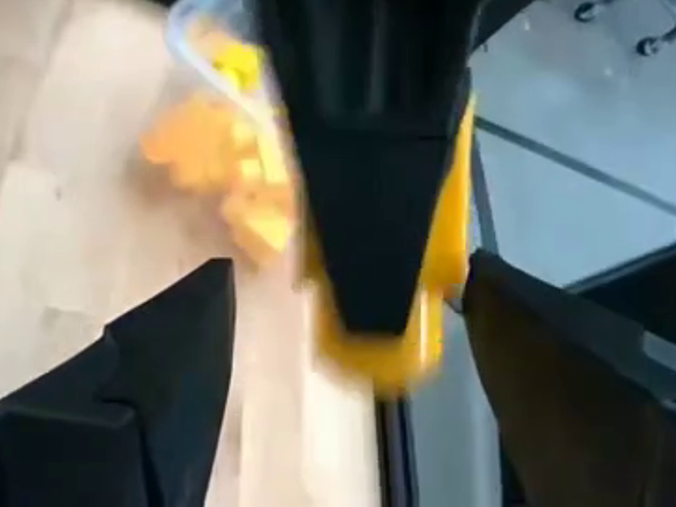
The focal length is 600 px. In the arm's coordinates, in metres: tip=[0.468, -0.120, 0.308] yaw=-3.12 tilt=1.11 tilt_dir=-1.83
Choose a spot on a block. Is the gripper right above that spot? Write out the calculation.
Block: pixel (386, 356)
Spot straight below the gripper: (347, 276)
Gap right in the picture ~ 0.011 m
Gap up in the picture ~ -0.012 m
Picture right, in the arm's axes = (cos(yaw), sin(yaw)) = (cos(-3.12), sin(-3.12)) = (-1.000, -0.022)
Picture up, in the arm's axes = (-sin(yaw), cos(yaw)) = (0.022, -1.000)
Move = gap right * picture right + gap up * picture up = 0.011 * (-1.000, -0.022) + (-0.012) * (0.022, -1.000) = (-0.011, 0.012) m
Goal = tip + move = (0.468, -0.120) + (-0.011, 0.012) = (0.457, -0.108) m
Distance to move = sqrt((-0.011)**2 + 0.012**2) = 0.016 m
Lined up (within 0.02 m)? 0.016 < 0.02, so yes
